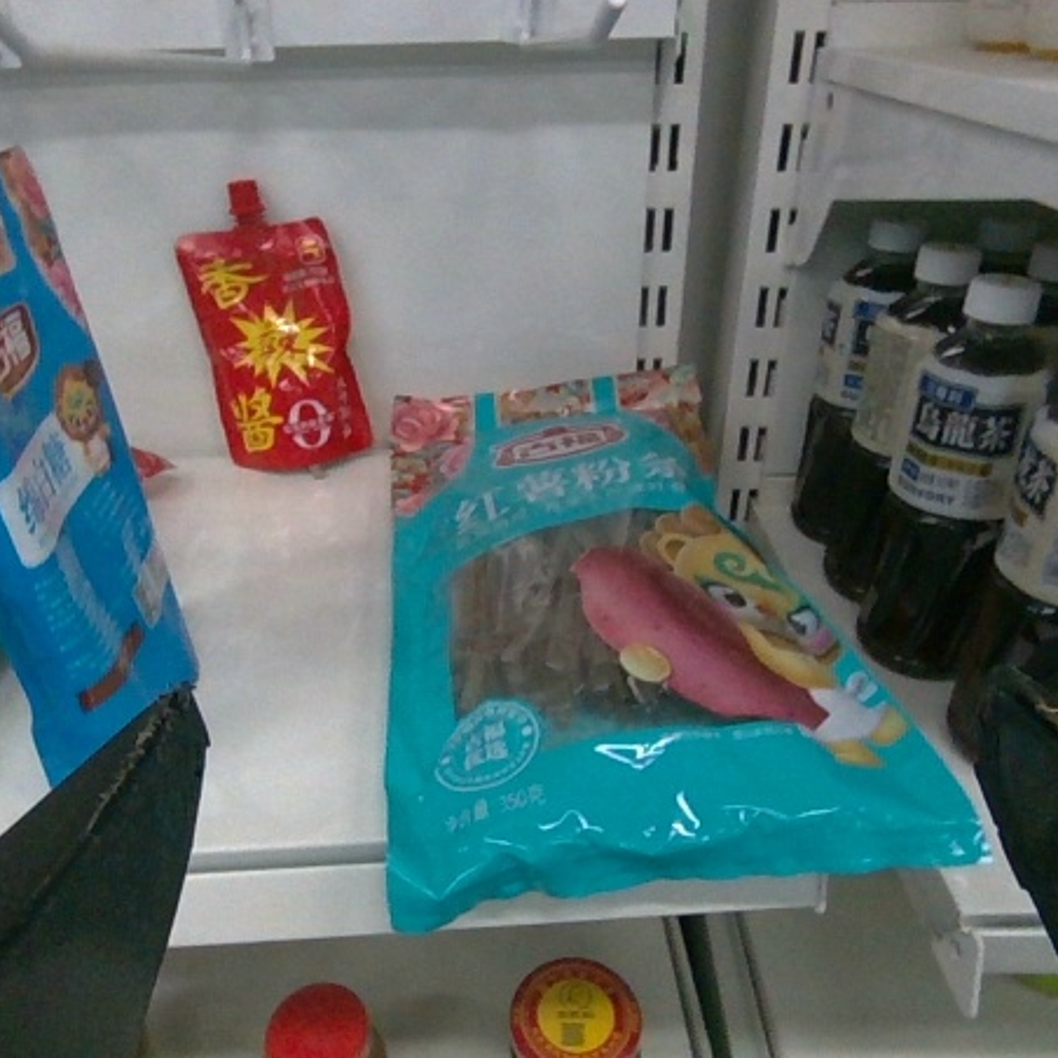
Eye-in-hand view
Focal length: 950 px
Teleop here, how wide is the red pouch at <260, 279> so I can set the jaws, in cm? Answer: 9 cm.
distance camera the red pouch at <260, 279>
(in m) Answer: 0.58 m.
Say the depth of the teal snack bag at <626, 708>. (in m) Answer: 0.35 m.
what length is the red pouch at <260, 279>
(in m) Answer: 0.18 m.
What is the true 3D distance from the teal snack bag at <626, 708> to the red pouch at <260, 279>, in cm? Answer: 37 cm.
